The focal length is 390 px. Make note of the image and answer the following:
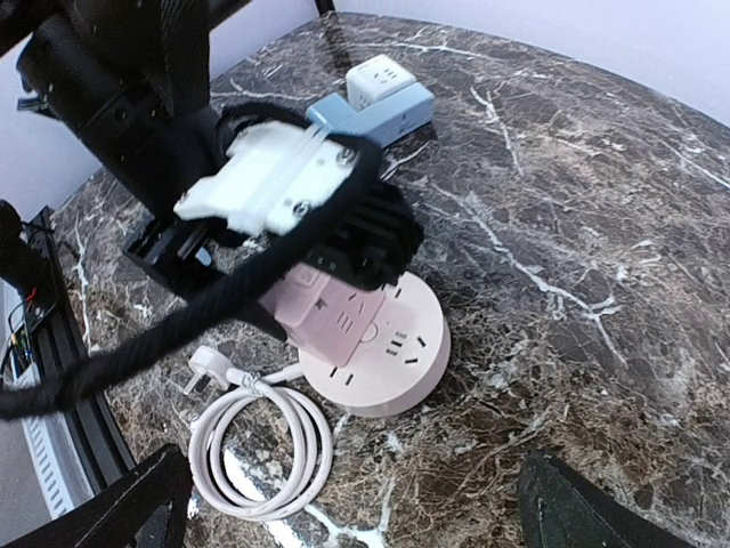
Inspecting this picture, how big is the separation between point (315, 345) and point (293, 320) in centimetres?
2.5

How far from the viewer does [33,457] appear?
0.282 metres

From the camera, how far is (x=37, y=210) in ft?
1.838

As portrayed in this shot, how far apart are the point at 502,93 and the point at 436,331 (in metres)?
0.337

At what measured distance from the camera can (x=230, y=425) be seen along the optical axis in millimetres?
271

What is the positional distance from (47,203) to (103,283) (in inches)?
14.07

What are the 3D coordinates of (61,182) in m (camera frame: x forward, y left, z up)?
(0.569, 0.541, 0.172)

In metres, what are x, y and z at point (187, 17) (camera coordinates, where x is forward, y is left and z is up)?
(0.097, 0.052, 0.081)

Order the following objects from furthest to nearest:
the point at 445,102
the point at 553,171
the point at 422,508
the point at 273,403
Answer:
the point at 445,102 > the point at 553,171 > the point at 273,403 > the point at 422,508

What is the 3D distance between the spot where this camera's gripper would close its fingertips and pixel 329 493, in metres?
0.164

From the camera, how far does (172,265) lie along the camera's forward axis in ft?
0.498

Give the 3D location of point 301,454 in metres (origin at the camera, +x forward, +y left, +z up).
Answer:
(0.245, 0.036, -0.122)

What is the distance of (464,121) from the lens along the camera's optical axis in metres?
0.399

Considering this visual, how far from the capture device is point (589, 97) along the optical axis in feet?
1.264

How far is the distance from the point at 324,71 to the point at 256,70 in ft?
0.503

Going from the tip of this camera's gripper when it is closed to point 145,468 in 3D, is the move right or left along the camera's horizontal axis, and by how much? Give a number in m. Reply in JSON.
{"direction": "left", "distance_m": 0.049}

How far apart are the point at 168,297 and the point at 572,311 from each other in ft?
1.173

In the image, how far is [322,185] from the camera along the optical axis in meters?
0.124

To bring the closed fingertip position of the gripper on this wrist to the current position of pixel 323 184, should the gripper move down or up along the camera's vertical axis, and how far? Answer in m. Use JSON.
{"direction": "up", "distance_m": 0.081}

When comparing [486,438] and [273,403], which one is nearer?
[486,438]

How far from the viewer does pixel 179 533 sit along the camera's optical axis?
0.267 feet

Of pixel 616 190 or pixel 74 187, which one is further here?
pixel 74 187

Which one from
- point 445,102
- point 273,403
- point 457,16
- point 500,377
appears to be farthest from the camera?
point 457,16

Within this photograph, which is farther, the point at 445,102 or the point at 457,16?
the point at 457,16

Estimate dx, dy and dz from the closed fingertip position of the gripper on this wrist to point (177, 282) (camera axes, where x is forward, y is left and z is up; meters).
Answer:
(0.072, 0.081, 0.049)

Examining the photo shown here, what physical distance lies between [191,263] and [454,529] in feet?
0.693

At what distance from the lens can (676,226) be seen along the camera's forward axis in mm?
268
